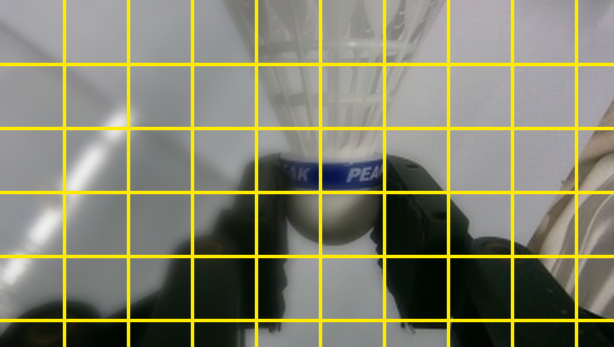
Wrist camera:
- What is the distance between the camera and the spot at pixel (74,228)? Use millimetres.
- Approximately 265 mm.
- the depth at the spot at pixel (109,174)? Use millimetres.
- Looks like 270 mm.
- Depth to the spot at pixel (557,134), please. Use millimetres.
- Maybe 324 mm.
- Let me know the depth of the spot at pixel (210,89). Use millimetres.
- Approximately 284 mm.
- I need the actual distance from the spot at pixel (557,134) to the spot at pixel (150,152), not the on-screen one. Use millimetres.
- Straight line: 319 mm.
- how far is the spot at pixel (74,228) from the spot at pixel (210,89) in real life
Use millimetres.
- Close to 136 mm.
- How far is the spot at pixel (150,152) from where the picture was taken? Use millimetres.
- Roughly 275 mm.
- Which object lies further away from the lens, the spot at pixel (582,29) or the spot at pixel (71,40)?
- It would be the spot at pixel (582,29).
